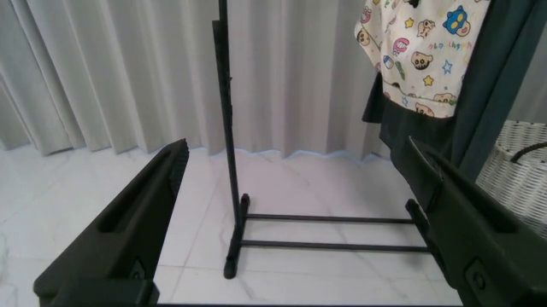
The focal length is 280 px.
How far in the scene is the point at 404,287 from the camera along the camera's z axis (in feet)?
2.88

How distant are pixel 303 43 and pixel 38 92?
54.97 inches

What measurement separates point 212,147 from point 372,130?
0.88 metres

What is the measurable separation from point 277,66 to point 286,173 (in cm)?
54.1

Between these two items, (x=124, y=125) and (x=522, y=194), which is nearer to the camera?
(x=522, y=194)

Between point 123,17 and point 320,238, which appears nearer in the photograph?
point 320,238

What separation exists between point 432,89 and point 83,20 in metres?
1.46

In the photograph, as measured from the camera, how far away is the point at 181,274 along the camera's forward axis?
912mm

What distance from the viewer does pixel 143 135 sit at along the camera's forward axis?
5.084 feet

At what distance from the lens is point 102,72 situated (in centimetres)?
138.8

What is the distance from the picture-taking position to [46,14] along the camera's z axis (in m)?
1.24

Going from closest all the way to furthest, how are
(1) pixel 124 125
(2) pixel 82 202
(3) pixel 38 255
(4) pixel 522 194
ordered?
1. (4) pixel 522 194
2. (3) pixel 38 255
3. (2) pixel 82 202
4. (1) pixel 124 125

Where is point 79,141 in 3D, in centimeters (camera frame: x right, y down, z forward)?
(-111.3, -7.2, 159.5)

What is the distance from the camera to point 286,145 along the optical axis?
1554 millimetres

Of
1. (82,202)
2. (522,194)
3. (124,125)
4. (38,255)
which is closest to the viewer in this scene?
(522,194)

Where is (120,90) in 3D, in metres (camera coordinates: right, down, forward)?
(-0.796, -0.337, 1.456)

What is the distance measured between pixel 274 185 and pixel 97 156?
3.318 feet

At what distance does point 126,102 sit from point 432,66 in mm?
1442

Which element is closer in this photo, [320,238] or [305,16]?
[320,238]

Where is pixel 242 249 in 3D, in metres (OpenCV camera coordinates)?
(-0.106, 0.343, 1.000)

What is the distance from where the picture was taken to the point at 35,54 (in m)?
1.33

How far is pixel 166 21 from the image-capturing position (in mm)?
1276

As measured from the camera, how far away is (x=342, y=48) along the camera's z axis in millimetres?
1290
